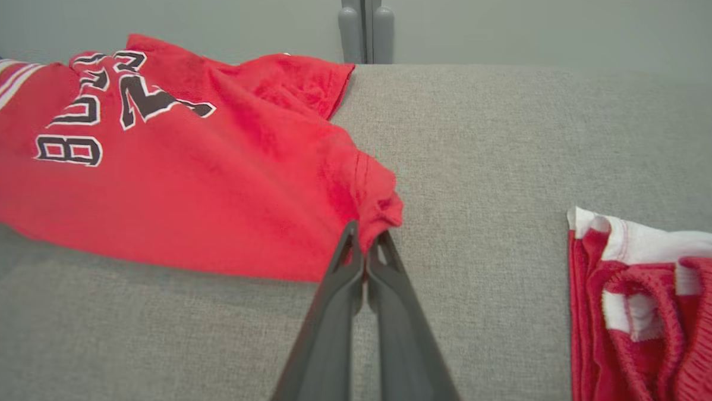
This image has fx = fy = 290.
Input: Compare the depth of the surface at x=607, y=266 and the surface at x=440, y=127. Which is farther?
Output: surface at x=440, y=127
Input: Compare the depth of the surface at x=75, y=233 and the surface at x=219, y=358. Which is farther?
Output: surface at x=75, y=233
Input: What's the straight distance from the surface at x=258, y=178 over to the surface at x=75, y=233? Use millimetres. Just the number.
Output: 145
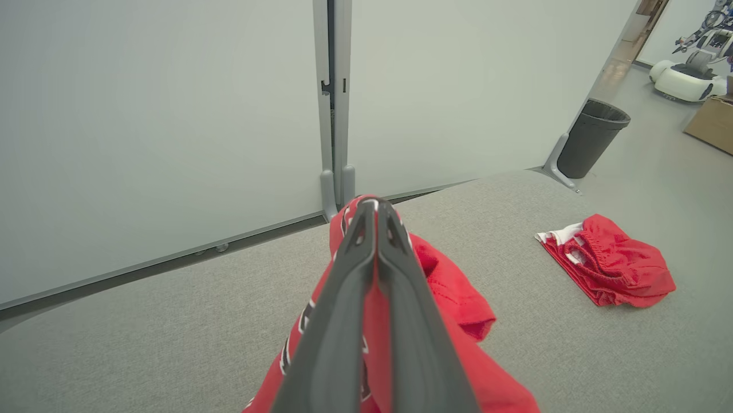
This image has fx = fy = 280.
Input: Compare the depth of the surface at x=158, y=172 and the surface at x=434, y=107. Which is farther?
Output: surface at x=434, y=107
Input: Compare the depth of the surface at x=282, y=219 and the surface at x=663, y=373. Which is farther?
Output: surface at x=282, y=219
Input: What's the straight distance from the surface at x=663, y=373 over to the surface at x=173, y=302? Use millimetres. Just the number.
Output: 680
